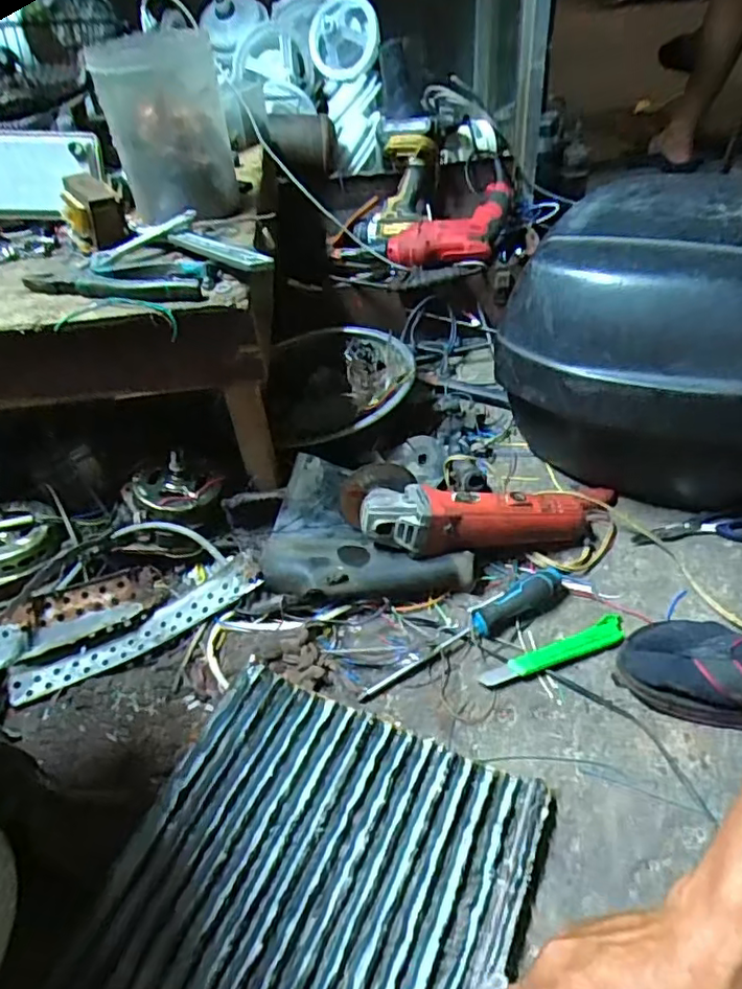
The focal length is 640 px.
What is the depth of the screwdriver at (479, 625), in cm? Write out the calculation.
Edge pixels: (363, 691), (562, 590)
Real span parallel to the image plane ~ 23.6 cm
Span in the image = sqrt((562 - 363)**2 + (691 - 590)**2) = 223 px
Depth = focal length * real span / span in the image = 640 * 23.6 / 223 = 67.7 cm
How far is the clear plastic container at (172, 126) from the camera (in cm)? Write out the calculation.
Edge pixels: (162, 28), (201, 218)
Real span parallel to the image plane ~ 22.6 cm
Span in the image = sqrt((201 - 162)**2 + (218 - 28)**2) = 194 px
Depth = focal length * real span / span in the image = 640 * 22.6 / 194 = 74.6 cm
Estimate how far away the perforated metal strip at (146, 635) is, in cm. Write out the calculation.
Edge pixels: (9, 700), (256, 571)
Real span parallel to the image plane ~ 30.1 cm
Span in the image = sqrt((256 - 9)**2 + (700 - 571)**2) = 279 px
Depth = focal length * real span / span in the image = 640 * 30.1 / 279 = 69.0 cm
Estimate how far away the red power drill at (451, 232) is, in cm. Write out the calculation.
Edge pixels: (386, 256), (512, 191)
Real span parallel to the image plane ~ 24.4 cm
Span in the image = sqrt((512 - 386)**2 + (256 - 191)**2) = 142 px
Depth = focal length * real span / span in the image = 640 * 24.4 / 142 = 110.0 cm
